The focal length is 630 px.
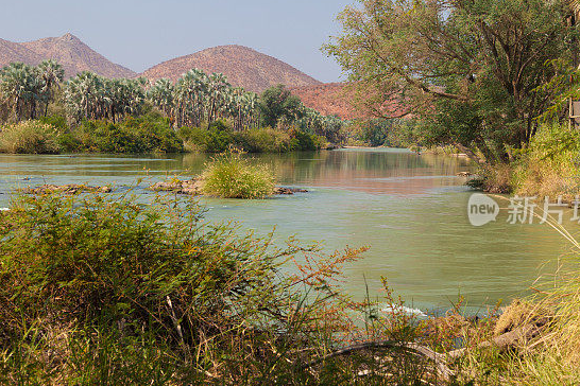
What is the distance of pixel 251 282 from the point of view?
185 inches

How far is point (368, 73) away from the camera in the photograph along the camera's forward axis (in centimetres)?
2472

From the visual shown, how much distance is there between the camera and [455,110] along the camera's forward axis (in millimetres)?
24766

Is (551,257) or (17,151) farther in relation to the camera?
(17,151)

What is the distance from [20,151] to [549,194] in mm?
46913

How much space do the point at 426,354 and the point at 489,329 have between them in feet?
7.27

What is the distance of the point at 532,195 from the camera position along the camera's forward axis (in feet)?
66.9

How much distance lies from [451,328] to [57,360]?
3541 millimetres

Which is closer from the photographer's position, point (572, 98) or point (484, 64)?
point (572, 98)

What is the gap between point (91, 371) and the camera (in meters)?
3.04

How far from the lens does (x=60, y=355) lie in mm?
3423

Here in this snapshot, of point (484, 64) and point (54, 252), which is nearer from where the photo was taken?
point (54, 252)

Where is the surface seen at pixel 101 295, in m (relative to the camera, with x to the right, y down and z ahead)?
(-1.29, 0.70, 4.24)

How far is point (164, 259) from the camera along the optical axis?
451cm

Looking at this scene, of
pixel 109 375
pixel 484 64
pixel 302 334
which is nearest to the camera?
pixel 109 375

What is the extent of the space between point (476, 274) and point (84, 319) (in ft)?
25.7

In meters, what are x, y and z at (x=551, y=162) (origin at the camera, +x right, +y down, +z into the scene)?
(8.08, -0.93, 19.56)

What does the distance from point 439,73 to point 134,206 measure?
2202 centimetres

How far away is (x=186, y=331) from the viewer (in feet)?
14.0

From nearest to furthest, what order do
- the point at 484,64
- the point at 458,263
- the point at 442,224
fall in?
the point at 458,263
the point at 442,224
the point at 484,64

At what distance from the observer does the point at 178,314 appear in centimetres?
430

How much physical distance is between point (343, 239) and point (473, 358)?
10.5 m

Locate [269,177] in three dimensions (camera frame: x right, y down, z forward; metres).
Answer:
(-0.75, -0.55, 22.50)
